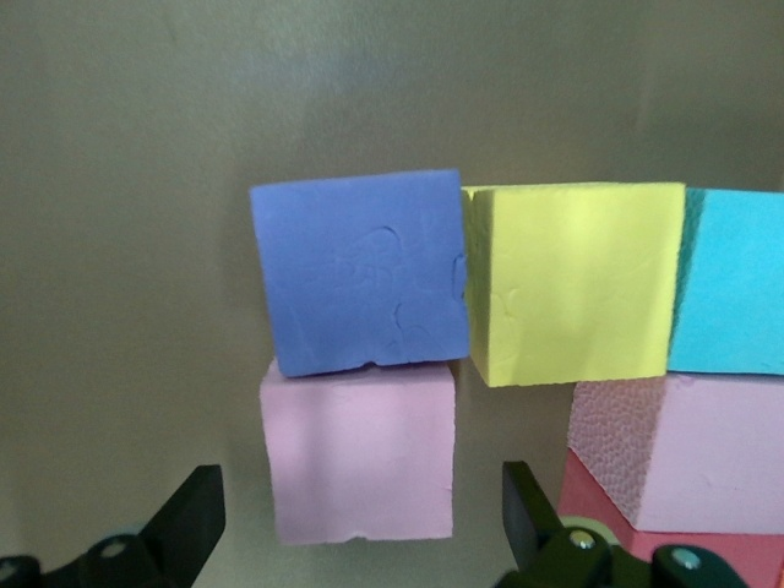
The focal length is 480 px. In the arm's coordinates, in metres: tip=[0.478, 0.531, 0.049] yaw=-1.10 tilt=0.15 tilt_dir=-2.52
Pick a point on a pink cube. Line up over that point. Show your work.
Pink cube: pixel (360, 451)
Where the gripper would land: (363, 468)
Offset right in the picture ≈ 0.000 m
Offset up in the picture ≈ 0.013 m
Picture right, in the arm's axes = (cos(yaw), sin(yaw)) = (cos(-1.10), sin(-1.10)) = (0.454, -0.891)
Picture up, in the arm's axes = (-sin(yaw), cos(yaw)) = (0.891, 0.454)
Move = offset right × picture right + offset up × picture up = 0.000 × (0.454, -0.891) + 0.013 × (0.891, 0.454) = (0.012, 0.006) m
Goal = tip + move = (0.478, 0.531) + (0.012, 0.006) = (0.490, 0.537) m
Distance to move = √(0.012² + 0.006²) = 0.013 m
Already lined up (within 0.02 m)? 0.013 < 0.02, so yes
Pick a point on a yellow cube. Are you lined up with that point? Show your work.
Yellow cube: pixel (573, 281)
Where the gripper would land: (363, 468)
Offset right in the picture ≈ 0.066 m
Offset up in the picture ≈ 0.068 m
Picture right, in the arm's axes = (cos(yaw), sin(yaw)) = (cos(-1.10), sin(-1.10)) = (0.454, -0.891)
Picture up, in the arm's axes = (-sin(yaw), cos(yaw)) = (0.891, 0.454)
Move = offset right × picture right + offset up × picture up = 0.066 × (0.454, -0.891) + 0.068 × (0.891, 0.454) = (0.091, -0.028) m
Goal = tip + move = (0.478, 0.531) + (0.091, -0.028) = (0.569, 0.503) m
Distance to move = √(0.091² + (-0.028)²) = 0.095 m
Lined up (within 0.02 m)? 0.095 ≥ 0.02, so no
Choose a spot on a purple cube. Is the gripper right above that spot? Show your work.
Purple cube: pixel (357, 271)
Where the gripper would land: (363, 468)
Offset right in the picture ≈ 0.001 m
Offset up in the picture ≈ 0.072 m
Picture right, in the arm's axes = (cos(yaw), sin(yaw)) = (cos(-1.10), sin(-1.10)) = (0.454, -0.891)
Picture up, in the arm's axes = (-sin(yaw), cos(yaw)) = (0.891, 0.454)
Move = offset right × picture right + offset up × picture up = 0.001 × (0.454, -0.891) + 0.072 × (0.891, 0.454) = (0.065, 0.032) m
Goal = tip + move = (0.478, 0.531) + (0.065, 0.032) = (0.543, 0.563) m
Distance to move = √(0.065² + 0.032²) = 0.072 m
Lined up (within 0.02 m)? 0.072 ≥ 0.02, so no
